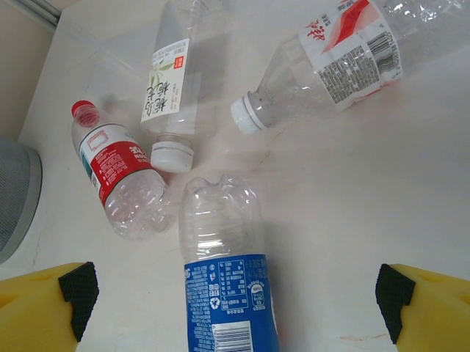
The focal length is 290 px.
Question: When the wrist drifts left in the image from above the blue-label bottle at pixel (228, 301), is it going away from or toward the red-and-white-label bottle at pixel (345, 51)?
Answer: Away from.

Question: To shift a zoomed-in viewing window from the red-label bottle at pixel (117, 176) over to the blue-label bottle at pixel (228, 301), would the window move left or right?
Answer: Right.

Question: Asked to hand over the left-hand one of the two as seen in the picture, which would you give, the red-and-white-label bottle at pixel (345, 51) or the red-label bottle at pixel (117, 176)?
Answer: The red-label bottle.

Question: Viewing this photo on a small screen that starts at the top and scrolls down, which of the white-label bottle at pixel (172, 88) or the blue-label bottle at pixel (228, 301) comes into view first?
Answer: The white-label bottle.

